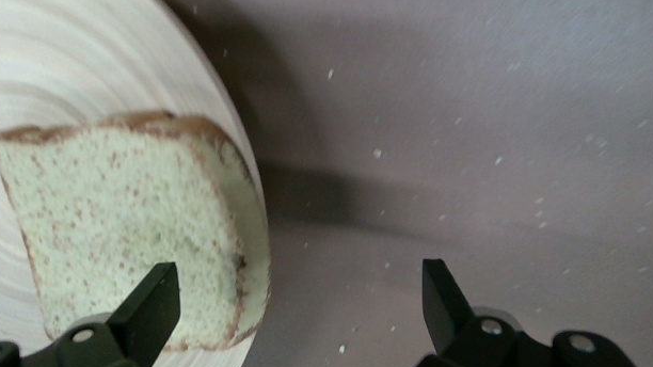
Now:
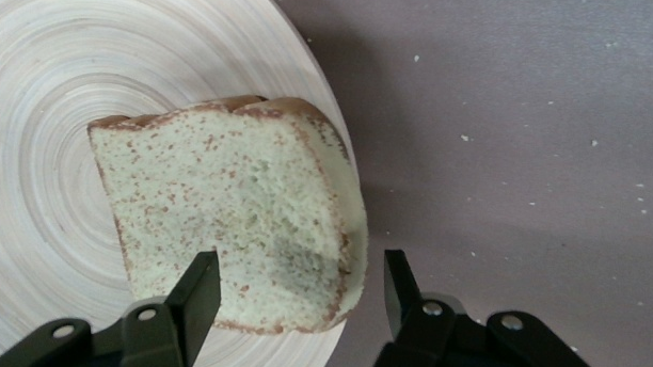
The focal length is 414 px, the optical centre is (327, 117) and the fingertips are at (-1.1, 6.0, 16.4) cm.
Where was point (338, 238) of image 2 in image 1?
[234, 260]
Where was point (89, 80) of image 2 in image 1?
out of view
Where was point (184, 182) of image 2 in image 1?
[89, 199]
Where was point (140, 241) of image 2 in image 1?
[48, 257]
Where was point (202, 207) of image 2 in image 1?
[108, 224]
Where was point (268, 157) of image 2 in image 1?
[168, 177]
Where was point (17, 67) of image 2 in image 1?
out of view
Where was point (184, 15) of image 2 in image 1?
[88, 25]
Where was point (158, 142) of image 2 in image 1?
[63, 157]
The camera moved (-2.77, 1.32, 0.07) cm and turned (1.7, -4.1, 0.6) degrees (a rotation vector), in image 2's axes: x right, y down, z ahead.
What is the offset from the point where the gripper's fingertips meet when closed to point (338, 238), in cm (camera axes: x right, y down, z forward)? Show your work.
Same point in image 1: (234, 260)
Lens distortion: small
Without the rotation = (234, 260) rotated by (-1.7, 4.1, -0.6) degrees = (265, 273)
Disparity in x = 265 - 338 = -73 px
Pixels from centre = 265 - 327 = -62 px
Depth = (focal length * move right - pixels from centre * move ahead) / disparity = (414 * (-2.77) - (-62) * 0.07) / (-73) = (-1146.78 - (-4.34)) / (-73) = -1142.44 / (-73) = 15.6 cm
Right of the camera = (x - centre x) * depth / focal length = (338 - 327) * 15.6 / 414 = 0.4 cm
Down from the camera = (y - centre y) * depth / focal length = (238 - 117) * 15.6 / 414 = 4.6 cm
Offset = (right, down, depth) - fingertips = (0.4, 4.6, 15.6) - (-1.1, 6.0, 16.4) = (1.5, -1.4, -0.8) cm
Would closing now pinch that exact spot? maybe
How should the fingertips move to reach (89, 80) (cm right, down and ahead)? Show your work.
Same point in image 1: out of view, so can't triangulate
Estimated depth: about 22.7 cm
Right of the camera: about -13.2 cm
Down from the camera: about -2.1 cm
Offset = (right, down, depth) - fingertips = (-13.2, -2.1, 22.7) - (-1.1, 6.0, 16.4) = (-12.1, -8.1, 6.3) cm
Would closing now pinch that exact spot? no
